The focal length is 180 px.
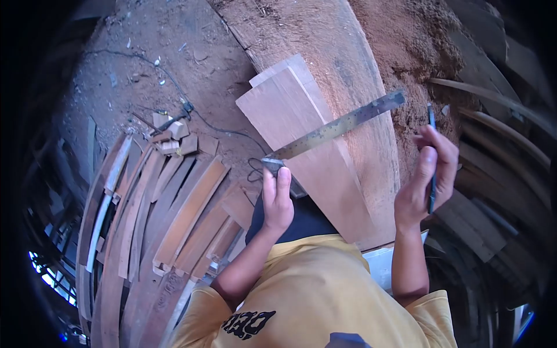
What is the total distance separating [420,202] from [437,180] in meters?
0.04

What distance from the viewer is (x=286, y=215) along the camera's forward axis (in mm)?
320

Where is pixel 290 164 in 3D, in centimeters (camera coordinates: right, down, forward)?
(-0.2, -2.9, 30.0)

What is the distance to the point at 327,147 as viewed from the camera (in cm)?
27.7

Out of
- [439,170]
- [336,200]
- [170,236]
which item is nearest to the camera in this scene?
[439,170]

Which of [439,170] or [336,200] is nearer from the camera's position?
[439,170]

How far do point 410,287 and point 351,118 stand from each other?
35.4 centimetres

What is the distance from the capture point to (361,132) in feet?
1.09

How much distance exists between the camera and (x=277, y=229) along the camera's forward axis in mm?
329

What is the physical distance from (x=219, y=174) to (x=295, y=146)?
102.6 centimetres

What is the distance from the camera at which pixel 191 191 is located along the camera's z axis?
3.467ft

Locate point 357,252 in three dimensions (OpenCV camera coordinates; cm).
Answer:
(20.4, 22.3, 50.1)

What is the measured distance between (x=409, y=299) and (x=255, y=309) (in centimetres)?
33.4

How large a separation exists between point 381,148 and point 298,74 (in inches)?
9.31

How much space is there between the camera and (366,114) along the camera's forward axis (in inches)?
9.26

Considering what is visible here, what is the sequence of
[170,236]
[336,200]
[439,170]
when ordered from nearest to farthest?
1. [439,170]
2. [336,200]
3. [170,236]

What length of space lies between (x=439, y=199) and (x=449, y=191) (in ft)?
0.06

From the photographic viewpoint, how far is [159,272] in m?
0.80

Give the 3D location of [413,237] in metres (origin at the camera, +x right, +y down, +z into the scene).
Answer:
(0.198, 0.092, 0.232)

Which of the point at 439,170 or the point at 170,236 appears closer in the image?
the point at 439,170

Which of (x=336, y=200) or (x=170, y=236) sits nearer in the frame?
(x=336, y=200)

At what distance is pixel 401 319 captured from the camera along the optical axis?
0.553ft

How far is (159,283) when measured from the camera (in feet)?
2.65
